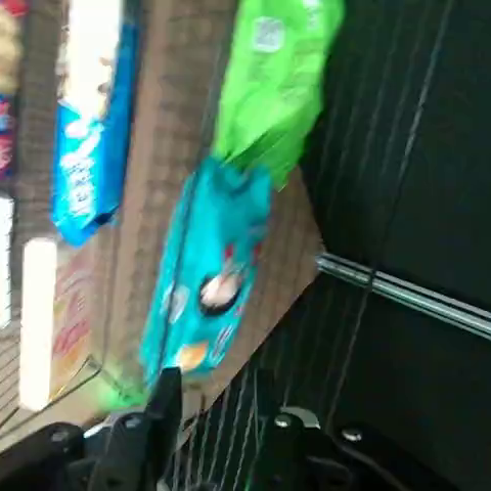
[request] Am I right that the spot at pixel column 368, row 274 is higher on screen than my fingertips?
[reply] yes
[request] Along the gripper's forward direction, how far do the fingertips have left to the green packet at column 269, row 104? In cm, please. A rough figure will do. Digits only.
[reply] 6
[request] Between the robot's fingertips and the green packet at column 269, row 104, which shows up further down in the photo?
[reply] the robot's fingertips
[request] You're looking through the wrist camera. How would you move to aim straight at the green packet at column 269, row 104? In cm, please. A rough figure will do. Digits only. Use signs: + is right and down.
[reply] 2, -12
